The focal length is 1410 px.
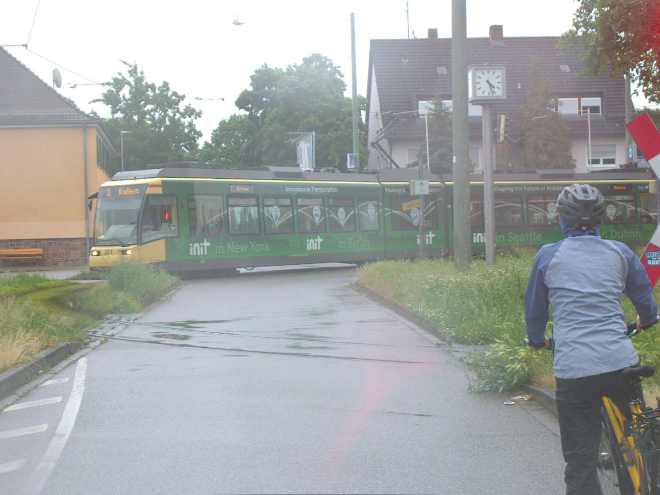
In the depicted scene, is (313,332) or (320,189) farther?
(320,189)

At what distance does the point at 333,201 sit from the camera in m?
47.3

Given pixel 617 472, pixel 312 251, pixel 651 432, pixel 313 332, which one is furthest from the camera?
pixel 312 251

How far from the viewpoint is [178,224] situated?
41.4m

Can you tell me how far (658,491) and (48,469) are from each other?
14.4ft

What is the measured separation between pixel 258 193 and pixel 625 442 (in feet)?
125

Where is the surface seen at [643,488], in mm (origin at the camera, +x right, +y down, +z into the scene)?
(1260, 963, 5698)

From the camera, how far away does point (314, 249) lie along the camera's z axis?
152ft

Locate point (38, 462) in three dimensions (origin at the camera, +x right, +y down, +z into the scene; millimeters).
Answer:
(-1826, 1334, 8831)

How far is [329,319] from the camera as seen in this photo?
869 inches

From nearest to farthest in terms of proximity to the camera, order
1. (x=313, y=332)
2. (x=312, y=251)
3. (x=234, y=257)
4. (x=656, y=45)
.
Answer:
(x=313, y=332)
(x=656, y=45)
(x=234, y=257)
(x=312, y=251)

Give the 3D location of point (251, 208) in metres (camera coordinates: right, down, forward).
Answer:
(-2.43, -1.18, 43.49)

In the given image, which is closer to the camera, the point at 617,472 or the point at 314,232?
the point at 617,472

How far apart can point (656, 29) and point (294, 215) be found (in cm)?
1596

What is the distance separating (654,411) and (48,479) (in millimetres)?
3906

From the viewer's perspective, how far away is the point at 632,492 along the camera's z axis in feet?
20.6

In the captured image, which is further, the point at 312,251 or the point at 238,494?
the point at 312,251

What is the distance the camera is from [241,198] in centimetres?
4324

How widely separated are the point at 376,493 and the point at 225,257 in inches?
1373

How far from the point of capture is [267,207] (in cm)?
4423

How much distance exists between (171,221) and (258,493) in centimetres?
3428

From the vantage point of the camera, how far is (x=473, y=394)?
1209 cm

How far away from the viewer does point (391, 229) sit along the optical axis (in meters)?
49.8
